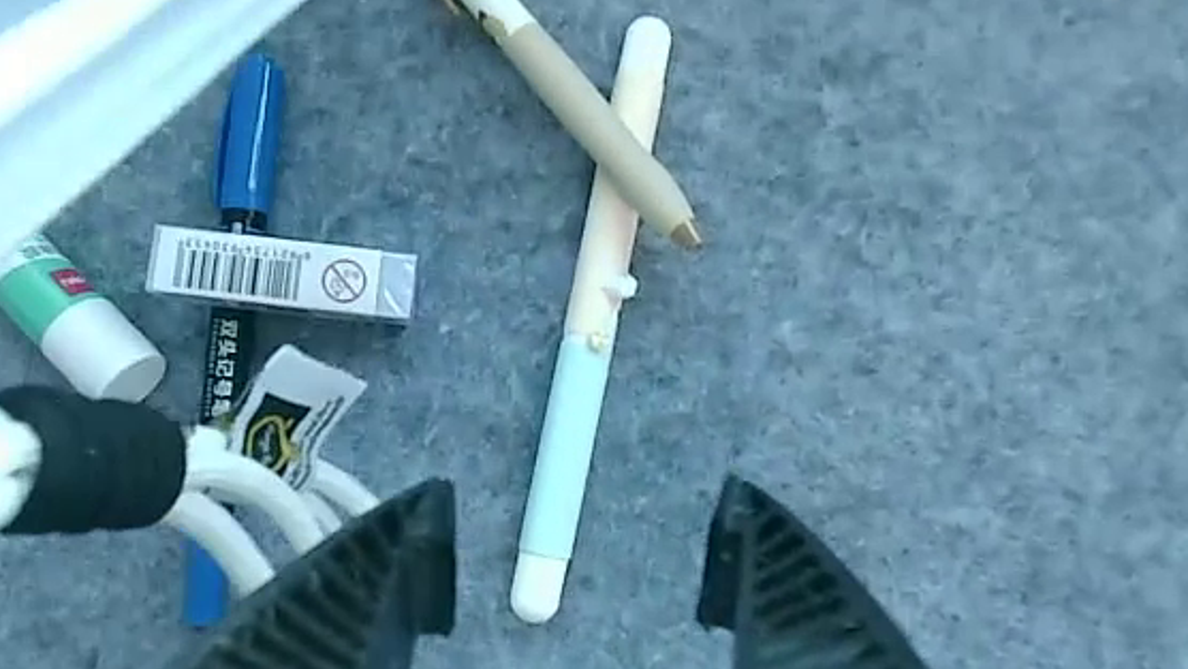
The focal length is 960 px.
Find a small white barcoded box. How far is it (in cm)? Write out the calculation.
Position in the image: (280, 274)
Opposite edges: (151, 257), (414, 289)
Apparent size = √((414 − 151)² + (289 − 257)²) = 265 px
Physical size ≈ 5.9 cm
Distance from the camera = focal length × physical size / apparent size = 960 × 5.9 / 265 = 21.4 cm
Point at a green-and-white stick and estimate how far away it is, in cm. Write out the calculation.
Position in the image: (71, 321)
Opposite edges: (46, 358), (106, 298)
Apparent size = √((106 − 46)² + (358 − 298)²) = 85 px
Physical size ≈ 2.0 cm
Distance from the camera = focal length × physical size / apparent size = 960 × 2.0 / 85 = 22.6 cm
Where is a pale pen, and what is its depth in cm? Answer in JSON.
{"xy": [586, 328], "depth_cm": 22.4}
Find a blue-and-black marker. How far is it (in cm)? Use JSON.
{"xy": [251, 139], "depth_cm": 24.1}
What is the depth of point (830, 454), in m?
0.22
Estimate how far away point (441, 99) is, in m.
0.24
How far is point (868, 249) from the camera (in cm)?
22.2
